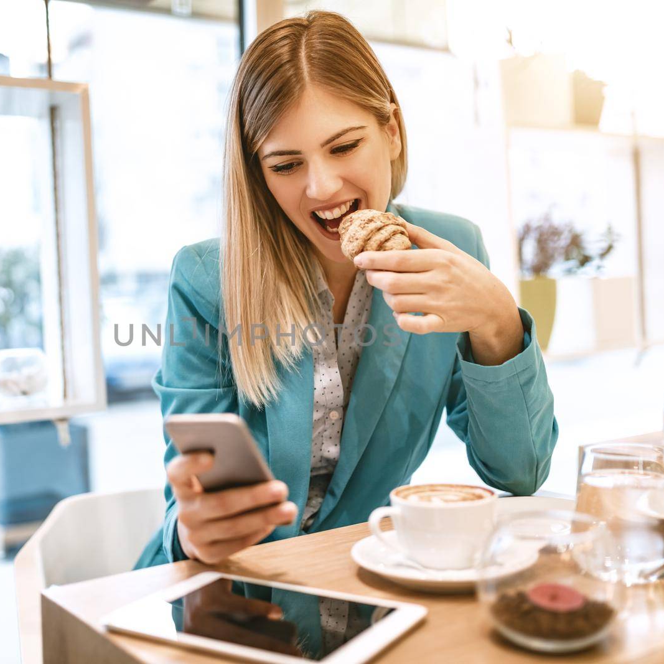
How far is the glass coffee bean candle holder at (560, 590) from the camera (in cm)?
56.2
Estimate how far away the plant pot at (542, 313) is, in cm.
243.9
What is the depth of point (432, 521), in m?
0.690
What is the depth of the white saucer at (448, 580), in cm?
69.3
